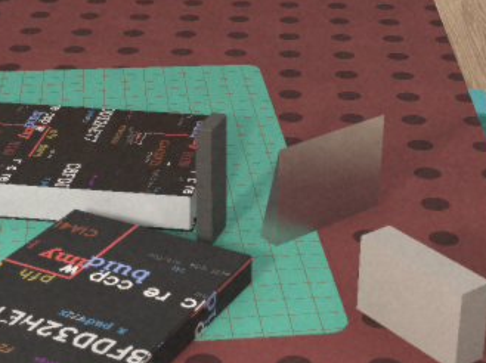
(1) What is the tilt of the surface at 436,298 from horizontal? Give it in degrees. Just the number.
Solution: 90
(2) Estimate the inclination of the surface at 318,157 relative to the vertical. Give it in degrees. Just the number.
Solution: 0
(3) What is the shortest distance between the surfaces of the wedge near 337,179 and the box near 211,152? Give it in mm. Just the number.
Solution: 25
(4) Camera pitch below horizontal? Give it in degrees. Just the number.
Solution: 26
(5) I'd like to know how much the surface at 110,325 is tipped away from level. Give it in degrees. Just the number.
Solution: 0
